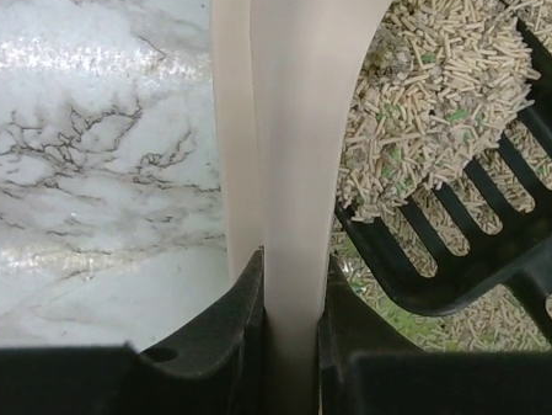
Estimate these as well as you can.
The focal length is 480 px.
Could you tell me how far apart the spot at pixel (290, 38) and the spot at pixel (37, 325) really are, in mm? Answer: 209 millimetres
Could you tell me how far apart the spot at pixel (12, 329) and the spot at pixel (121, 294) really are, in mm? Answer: 52 millimetres
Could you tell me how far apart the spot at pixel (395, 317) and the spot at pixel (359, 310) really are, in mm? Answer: 157 millimetres
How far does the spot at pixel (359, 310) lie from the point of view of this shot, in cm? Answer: 10 centimetres
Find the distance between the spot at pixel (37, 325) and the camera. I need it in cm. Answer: 24 centimetres
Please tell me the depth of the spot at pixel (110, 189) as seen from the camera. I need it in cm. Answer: 23 centimetres
